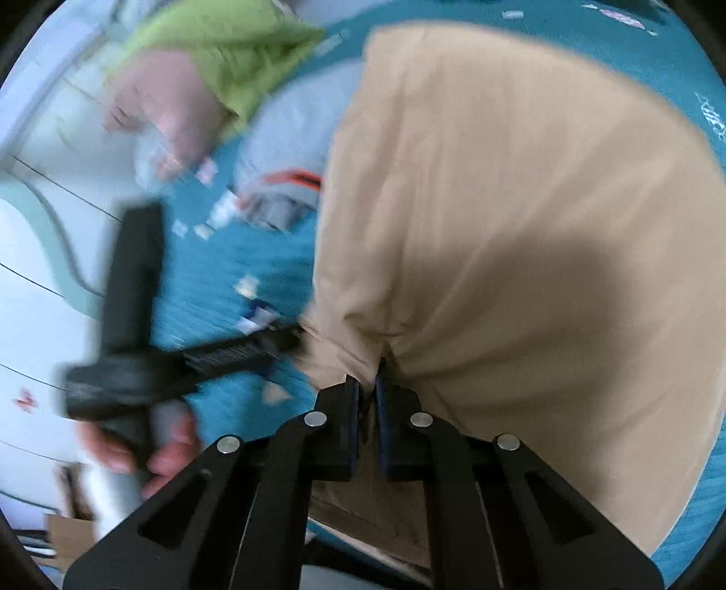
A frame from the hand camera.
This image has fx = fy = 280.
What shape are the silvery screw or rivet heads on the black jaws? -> Round
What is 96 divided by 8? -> Twelve
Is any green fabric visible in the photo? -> Yes, there is a piece of green fabric near the top.
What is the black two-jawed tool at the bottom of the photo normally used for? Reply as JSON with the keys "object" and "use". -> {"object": "gripper", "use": "grasping and holding things"}
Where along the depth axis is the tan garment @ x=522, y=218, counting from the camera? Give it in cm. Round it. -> 11
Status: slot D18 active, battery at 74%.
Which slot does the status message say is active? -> D18
